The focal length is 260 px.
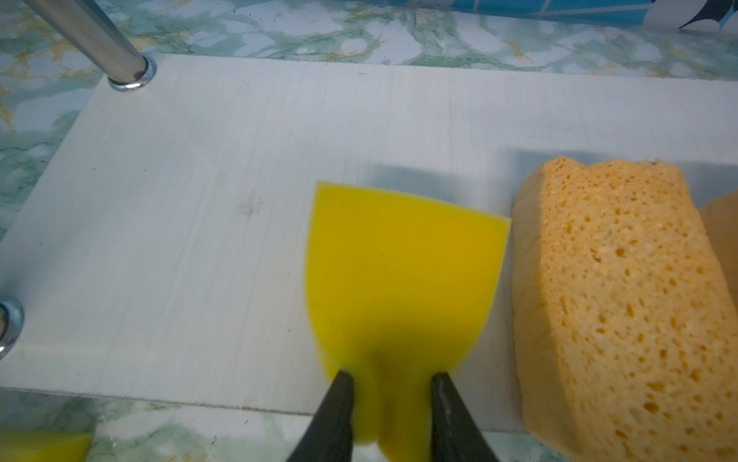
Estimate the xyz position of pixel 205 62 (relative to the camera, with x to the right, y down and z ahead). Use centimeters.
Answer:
(-13.2, -10.7, 18.3)

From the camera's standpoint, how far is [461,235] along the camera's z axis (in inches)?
3.46

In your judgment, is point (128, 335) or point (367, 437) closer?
point (367, 437)

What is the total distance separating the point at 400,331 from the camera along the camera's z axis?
0.273ft

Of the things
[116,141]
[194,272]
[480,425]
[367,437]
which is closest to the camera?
[367,437]

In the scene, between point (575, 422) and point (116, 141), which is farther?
point (116, 141)

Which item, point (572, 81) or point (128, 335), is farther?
point (572, 81)

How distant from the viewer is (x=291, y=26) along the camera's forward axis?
0.971 feet

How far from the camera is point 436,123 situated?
16.5 centimetres

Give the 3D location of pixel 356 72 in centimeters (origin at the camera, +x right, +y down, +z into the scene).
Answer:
(-2.3, -9.9, 18.0)

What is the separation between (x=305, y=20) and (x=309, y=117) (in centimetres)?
21.2

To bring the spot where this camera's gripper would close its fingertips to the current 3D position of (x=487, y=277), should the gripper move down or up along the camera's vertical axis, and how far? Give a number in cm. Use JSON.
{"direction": "up", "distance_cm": 3.4}

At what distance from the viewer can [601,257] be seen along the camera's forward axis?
0.332 feet

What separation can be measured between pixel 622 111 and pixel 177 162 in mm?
283

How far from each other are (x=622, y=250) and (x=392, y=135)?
12.4 cm

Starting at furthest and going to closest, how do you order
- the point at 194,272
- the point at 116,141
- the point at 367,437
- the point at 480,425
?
the point at 116,141 > the point at 194,272 > the point at 480,425 > the point at 367,437

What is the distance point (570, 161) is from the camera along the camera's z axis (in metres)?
0.117

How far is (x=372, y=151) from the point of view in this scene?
0.157m

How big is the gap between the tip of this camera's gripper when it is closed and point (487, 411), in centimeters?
5.3

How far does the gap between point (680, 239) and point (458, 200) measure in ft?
0.296

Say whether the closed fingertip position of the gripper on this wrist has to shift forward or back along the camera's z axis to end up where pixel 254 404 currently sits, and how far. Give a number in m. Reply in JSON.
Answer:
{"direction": "forward", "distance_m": 0.018}

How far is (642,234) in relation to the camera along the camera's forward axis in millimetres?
104

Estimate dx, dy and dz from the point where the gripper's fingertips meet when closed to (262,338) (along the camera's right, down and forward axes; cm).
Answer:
(-5.9, 0.0, 2.7)

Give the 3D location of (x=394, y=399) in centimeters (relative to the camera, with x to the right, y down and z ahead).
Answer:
(0.2, 5.1, 8.0)

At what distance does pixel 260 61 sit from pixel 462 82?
0.472 ft

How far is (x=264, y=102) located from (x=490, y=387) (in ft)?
0.656

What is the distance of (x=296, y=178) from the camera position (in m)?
0.151
